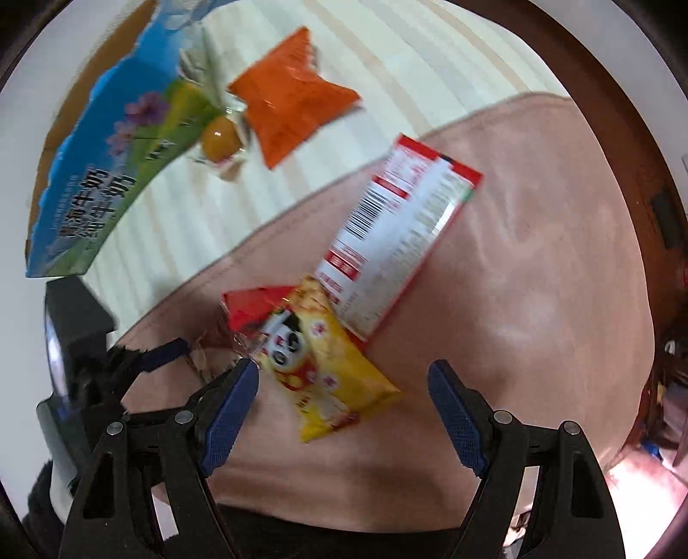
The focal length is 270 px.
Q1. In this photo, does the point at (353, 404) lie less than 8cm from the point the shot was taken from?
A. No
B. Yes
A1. A.

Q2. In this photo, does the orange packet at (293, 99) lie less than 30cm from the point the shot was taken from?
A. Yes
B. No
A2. A.

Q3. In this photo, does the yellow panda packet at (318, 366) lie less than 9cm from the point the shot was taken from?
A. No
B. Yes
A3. A.

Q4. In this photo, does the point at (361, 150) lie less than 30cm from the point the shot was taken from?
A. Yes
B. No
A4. A.

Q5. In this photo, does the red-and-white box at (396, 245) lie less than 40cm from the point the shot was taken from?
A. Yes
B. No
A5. A.

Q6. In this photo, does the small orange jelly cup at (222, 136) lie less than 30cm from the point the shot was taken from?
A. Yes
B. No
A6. A.

